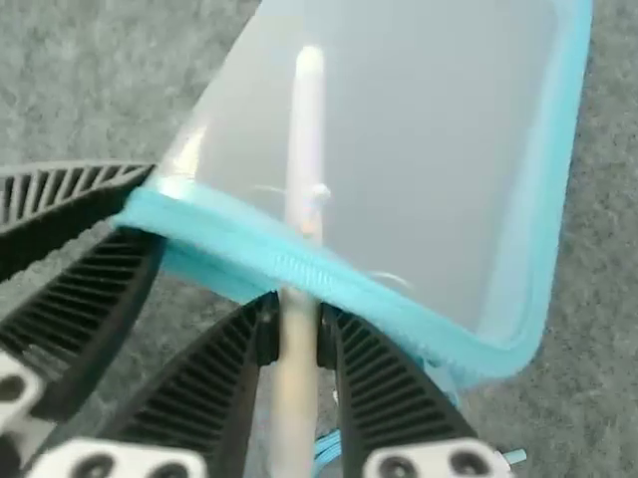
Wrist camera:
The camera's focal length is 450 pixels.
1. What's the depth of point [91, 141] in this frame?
8.7 in.
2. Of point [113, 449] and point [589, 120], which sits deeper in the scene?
Point [589, 120].
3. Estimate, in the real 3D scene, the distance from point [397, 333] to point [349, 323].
0.9 in.
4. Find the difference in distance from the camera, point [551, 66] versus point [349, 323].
4.5 in.
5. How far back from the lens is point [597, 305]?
9.4 in.
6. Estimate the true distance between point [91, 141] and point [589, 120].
9.9 in.
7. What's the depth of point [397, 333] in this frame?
5.3 in.
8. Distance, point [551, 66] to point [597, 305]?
5.0 in.
